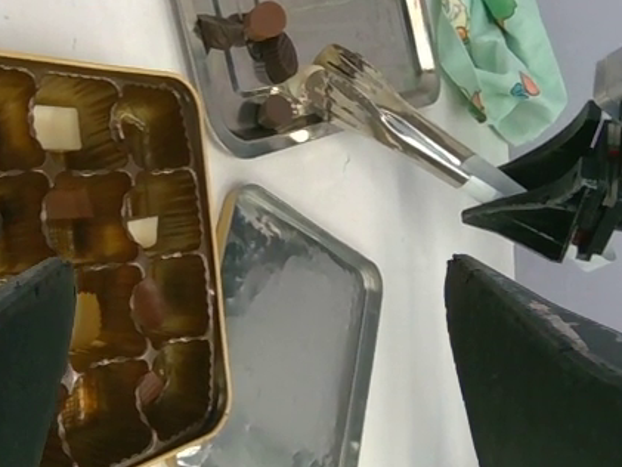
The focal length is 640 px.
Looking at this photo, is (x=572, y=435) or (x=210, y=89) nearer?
(x=572, y=435)

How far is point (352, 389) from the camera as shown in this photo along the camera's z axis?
0.504 metres

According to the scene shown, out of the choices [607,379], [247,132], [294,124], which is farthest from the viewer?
[294,124]

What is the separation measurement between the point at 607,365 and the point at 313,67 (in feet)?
1.370

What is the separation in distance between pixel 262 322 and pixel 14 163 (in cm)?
21.3

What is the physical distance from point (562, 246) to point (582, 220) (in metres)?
0.034

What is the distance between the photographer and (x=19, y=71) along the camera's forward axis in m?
0.247

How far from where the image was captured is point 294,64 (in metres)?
0.459

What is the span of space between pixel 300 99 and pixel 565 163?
20.0 centimetres

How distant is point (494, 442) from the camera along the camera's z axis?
0.121m

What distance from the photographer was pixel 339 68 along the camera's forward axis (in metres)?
0.474

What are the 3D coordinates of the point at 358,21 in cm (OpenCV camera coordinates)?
(4.1, -18.8, 55.7)

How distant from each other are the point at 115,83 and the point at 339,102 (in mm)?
220

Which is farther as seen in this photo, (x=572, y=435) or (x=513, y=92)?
(x=513, y=92)

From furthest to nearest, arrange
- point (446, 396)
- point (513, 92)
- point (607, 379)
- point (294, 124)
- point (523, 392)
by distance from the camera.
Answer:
point (513, 92), point (446, 396), point (294, 124), point (523, 392), point (607, 379)

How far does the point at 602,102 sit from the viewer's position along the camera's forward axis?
0.400 metres

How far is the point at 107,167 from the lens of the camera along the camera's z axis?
0.961 feet

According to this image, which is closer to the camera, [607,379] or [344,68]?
[607,379]

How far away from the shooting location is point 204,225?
12.70 inches

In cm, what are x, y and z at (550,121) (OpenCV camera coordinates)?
(27.0, -12.8, 73.8)

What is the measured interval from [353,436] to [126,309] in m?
0.259

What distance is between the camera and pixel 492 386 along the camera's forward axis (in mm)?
121

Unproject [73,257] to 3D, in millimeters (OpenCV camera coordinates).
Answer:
(-107, 11, 280)
